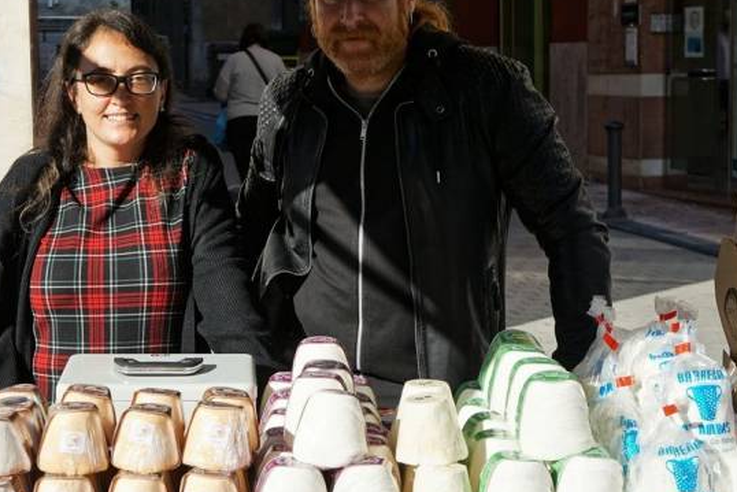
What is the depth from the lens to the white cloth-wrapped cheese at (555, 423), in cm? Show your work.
Edge pixels: (555, 374), (555, 461)
Actual size across the line of sight: about 15.4 cm
Apparent size = 461 - 374 = 87 px
Focal length: about 1400 px
Depth = focal length * actual size / apparent size = 1400 * 15.4 / 87 = 247.8 cm
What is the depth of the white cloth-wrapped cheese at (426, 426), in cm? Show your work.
Edge pixels: (394, 446), (466, 446)
Actual size across the line of sight: about 13.2 cm
Apparent size = 466 - 394 = 72 px
Depth = focal length * actual size / apparent size = 1400 * 13.2 / 72 = 256.7 cm
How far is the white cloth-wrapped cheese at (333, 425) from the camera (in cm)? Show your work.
Edge pixels: (328, 390), (328, 470)
Actual size across the line of sight: about 14.1 cm
Apparent size = 470 - 390 = 80 px
Depth = focal length * actual size / apparent size = 1400 * 14.1 / 80 = 246.8 cm
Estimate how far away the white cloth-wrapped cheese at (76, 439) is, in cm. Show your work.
Edge pixels: (36, 458), (109, 457)
Actual size across the line of sight: about 12.8 cm
Apparent size = sqrt((109 - 36)^2 + (458 - 457)^2) = 73 px
Depth = focal length * actual size / apparent size = 1400 * 12.8 / 73 = 245.5 cm
